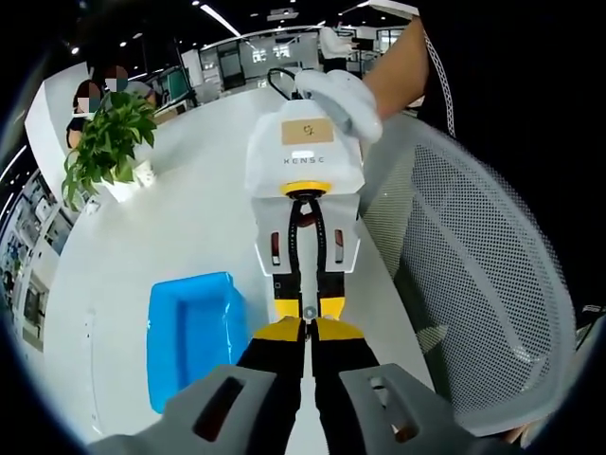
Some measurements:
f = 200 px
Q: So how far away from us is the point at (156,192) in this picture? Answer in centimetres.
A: Around 43.0 cm.
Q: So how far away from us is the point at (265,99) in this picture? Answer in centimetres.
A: Around 92.6 cm.
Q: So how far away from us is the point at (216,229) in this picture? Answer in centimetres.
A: Around 31.6 cm.
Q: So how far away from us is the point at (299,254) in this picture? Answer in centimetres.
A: Around 27.1 cm.
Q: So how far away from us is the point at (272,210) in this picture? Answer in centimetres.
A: Around 15.6 cm.
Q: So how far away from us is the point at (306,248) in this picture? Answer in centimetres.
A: Around 27.6 cm.
